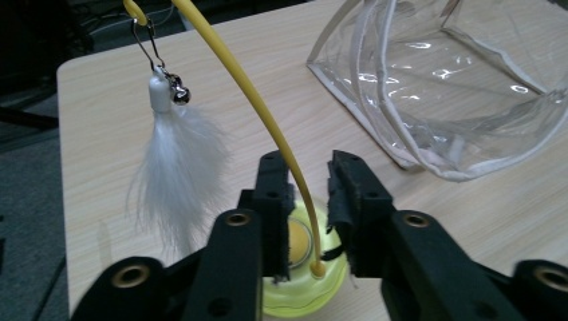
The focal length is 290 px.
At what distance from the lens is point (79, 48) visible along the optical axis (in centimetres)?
142.8

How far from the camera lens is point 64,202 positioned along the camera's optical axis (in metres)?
0.280

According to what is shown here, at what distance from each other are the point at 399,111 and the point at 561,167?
17.8 cm

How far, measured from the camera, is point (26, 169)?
1.037 meters

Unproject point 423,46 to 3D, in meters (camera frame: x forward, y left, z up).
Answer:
(0.437, -0.211, 0.174)

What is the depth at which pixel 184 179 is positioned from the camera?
119 mm

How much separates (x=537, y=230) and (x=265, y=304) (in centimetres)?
26.2

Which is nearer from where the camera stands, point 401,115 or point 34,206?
point 401,115

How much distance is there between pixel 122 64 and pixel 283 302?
0.390 metres

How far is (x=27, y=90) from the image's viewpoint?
49.94 inches

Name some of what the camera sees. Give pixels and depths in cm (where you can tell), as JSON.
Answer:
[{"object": "thin yellow wand", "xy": [248, 86]}, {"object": "white feather", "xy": [177, 174], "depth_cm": 11.6}]

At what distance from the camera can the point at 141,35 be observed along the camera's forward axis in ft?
5.055

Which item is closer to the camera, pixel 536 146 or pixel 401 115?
pixel 536 146

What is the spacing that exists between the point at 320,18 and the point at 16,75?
4.528 ft

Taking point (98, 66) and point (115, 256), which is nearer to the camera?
point (115, 256)

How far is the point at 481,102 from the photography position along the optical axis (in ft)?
1.211

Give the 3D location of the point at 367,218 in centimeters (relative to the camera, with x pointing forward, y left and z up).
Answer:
(7.6, -2.2, -1.5)

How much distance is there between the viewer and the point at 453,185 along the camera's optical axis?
297 millimetres
